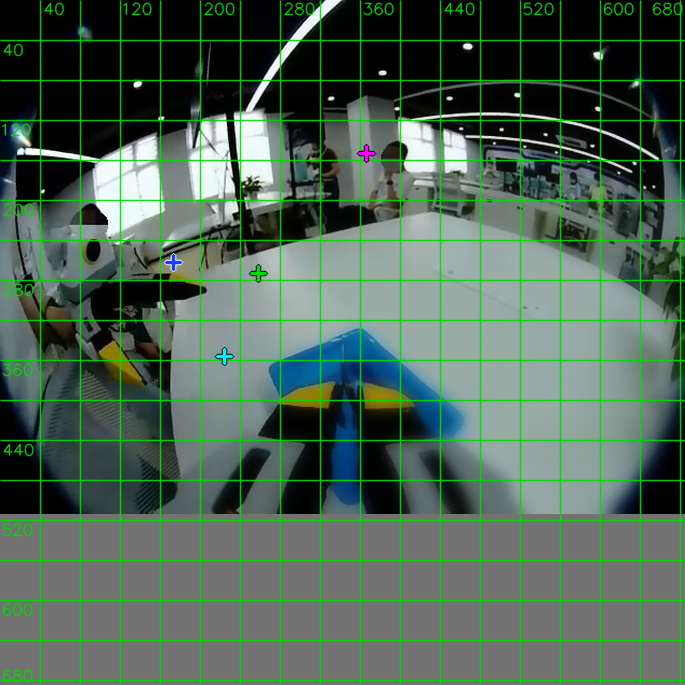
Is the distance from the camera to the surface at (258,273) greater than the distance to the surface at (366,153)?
no
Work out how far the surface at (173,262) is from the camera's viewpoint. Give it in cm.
292 centimetres
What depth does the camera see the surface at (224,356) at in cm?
29 centimetres
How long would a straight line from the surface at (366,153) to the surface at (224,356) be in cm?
387 centimetres
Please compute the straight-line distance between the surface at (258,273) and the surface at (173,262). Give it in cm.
352 centimetres
